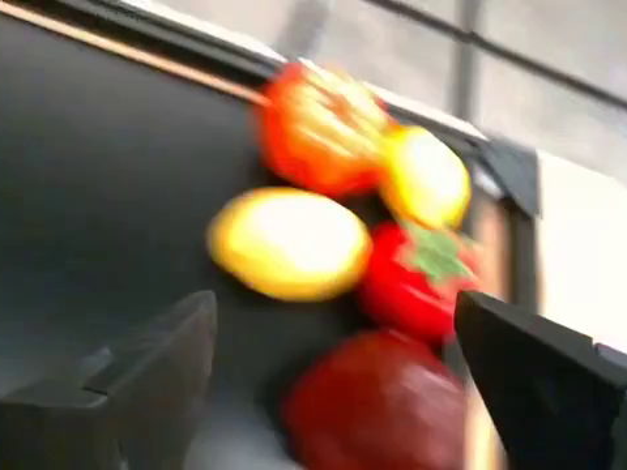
Query: How far from the camera would you say the yellow lemon at (x=289, y=242) is? Roughly is fine.
Result: 225 mm
Query: How far from the camera would you say point (x=451, y=334) is? Roughly is fine.
Result: 234 mm
Query: How far from the camera would you say point (x=600, y=436) is? Roughly is fine.
Result: 63 mm
